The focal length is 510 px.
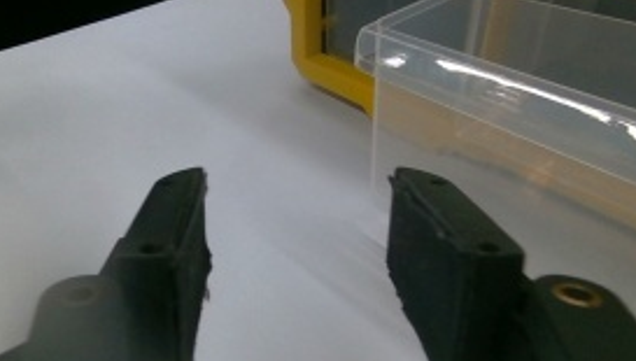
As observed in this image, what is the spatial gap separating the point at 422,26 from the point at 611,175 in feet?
0.316

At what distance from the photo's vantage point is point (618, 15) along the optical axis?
0.227m

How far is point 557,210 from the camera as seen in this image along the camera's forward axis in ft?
0.561

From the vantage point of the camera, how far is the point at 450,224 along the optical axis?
0.264 feet

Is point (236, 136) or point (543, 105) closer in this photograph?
point (543, 105)

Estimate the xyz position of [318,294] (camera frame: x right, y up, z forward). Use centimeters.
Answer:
(-0.1, -4.9, 22.1)

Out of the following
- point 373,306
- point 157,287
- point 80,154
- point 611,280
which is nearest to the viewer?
point 157,287

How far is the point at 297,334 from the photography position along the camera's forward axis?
20.5cm

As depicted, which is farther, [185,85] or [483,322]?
[185,85]

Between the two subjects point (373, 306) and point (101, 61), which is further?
point (101, 61)

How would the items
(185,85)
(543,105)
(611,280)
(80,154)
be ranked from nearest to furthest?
(543,105) → (611,280) → (80,154) → (185,85)

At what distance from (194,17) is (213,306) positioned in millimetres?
354

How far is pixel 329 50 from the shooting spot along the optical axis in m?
0.351

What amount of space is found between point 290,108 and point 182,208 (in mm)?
267

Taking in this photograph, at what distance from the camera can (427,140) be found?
196 mm

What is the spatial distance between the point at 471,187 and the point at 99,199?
19.3 centimetres

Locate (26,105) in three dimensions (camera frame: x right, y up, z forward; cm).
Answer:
(-21.5, 5.5, 34.9)

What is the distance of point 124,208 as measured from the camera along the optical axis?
26.2cm

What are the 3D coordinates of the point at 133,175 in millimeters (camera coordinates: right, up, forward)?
(-108, 3, 285)

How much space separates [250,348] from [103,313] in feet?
0.470

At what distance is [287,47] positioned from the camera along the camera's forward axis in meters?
0.425

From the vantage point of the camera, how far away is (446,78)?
6.55 inches

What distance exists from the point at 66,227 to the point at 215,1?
0.344 meters
